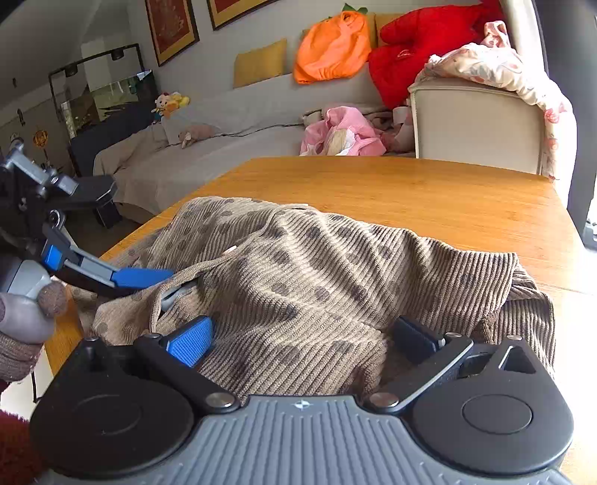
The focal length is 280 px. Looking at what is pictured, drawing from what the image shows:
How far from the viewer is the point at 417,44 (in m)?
0.634

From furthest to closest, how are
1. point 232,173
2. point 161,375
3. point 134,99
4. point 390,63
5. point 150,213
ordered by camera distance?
point 134,99 → point 150,213 → point 390,63 → point 232,173 → point 161,375

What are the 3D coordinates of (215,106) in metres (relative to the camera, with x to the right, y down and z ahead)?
(-0.551, -0.927, 1.527)

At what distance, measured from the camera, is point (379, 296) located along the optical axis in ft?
0.506

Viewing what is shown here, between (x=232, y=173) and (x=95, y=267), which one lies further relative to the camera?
(x=232, y=173)

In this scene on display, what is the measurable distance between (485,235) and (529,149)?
0.861 feet

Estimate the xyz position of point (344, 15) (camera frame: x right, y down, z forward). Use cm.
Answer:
(19.3, -107.4, 90.2)

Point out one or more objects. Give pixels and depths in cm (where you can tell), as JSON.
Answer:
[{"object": "wooden table", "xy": [410, 190], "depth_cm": 31.9}, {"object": "brown knitted glove", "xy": [14, 347]}, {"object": "grey sofa", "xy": [231, 130], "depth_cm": 150.6}, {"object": "cream armchair", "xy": [474, 123], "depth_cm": 35.4}]

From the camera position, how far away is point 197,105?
5.296ft

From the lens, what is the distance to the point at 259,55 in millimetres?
1298

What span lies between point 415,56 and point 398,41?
206 millimetres

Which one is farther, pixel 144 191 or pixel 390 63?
pixel 144 191

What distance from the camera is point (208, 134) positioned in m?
1.520

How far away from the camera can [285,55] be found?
127.1cm

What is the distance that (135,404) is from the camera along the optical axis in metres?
0.050

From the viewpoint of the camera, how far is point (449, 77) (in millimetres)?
364

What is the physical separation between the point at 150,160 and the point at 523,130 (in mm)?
1762

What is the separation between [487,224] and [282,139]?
878mm
